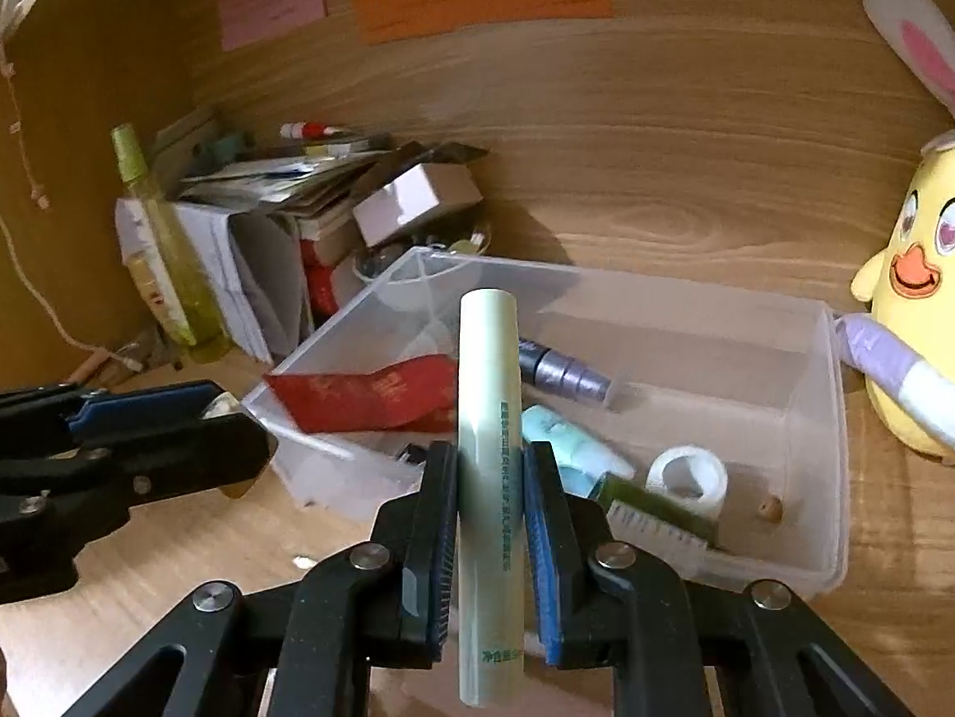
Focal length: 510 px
**After releasing the white roll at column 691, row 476, which way in the camera image should the wrist move to get to the pale green tube, left or right?
1: left
2: right**
1

**With a horizontal ruler's zero at the left edge of the photo, which has the larger reading, the pale green tube or the white roll?
1: the pale green tube
2: the white roll**
2

**In a depth visualization where nearer surfaces are drawn brighter, which would appear brighter, the white roll or the pale green tube?
1: the white roll
2: the pale green tube**
2

